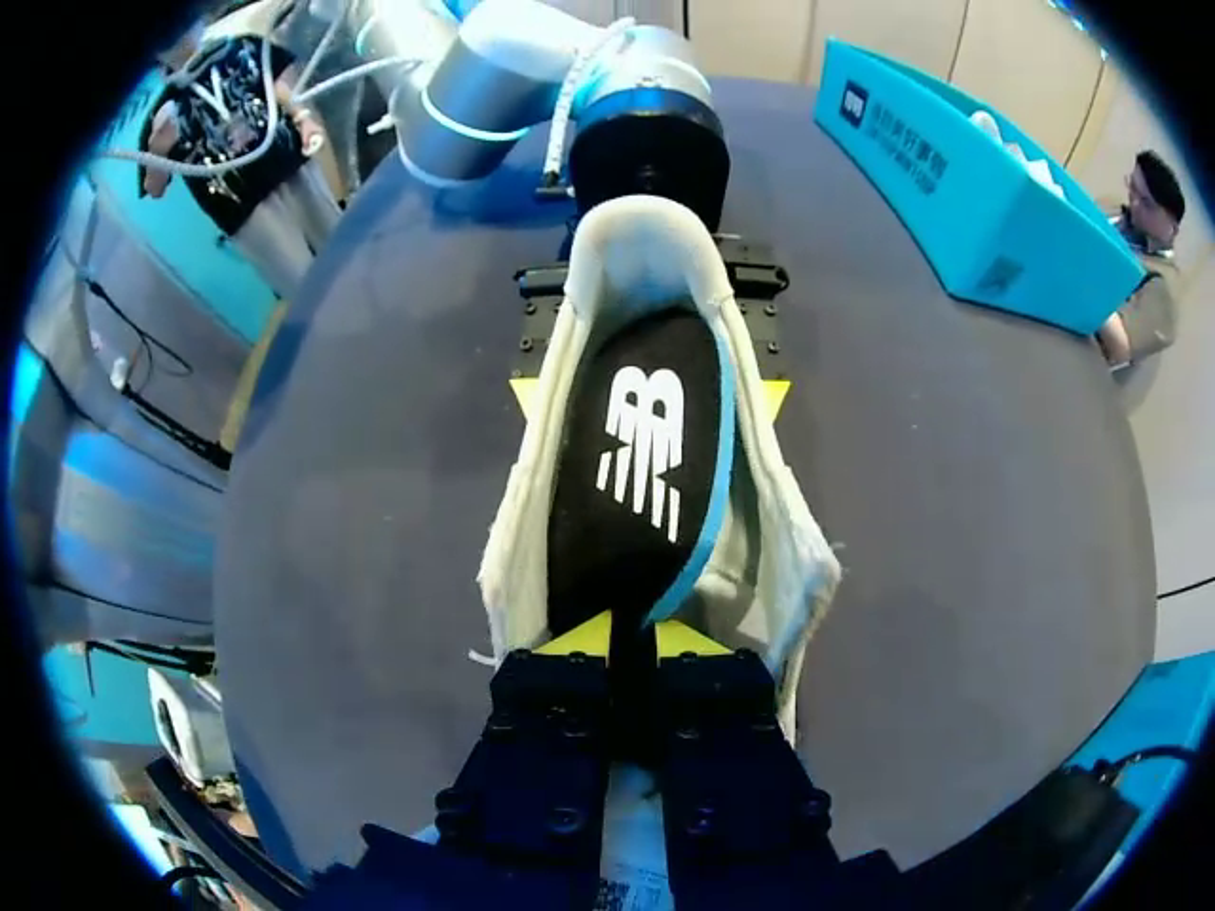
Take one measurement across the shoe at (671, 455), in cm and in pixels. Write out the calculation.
Physical size: about 7.6 cm
Endpoints: (531, 416), (799, 492)
Apparent size = sqrt((799 - 531)^2 + (492 - 416)^2) = 279 px
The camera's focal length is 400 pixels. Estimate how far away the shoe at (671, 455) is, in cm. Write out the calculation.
Distance = focal length * physical size / apparent size = 400 * 7.6 / 279 = 10.9 cm
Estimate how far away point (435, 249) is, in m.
0.280
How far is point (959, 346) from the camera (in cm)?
21.7
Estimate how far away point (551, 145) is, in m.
0.193
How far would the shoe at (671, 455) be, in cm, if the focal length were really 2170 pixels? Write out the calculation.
Distance = focal length * physical size / apparent size = 2170 * 7.6 / 279 = 59.1 cm
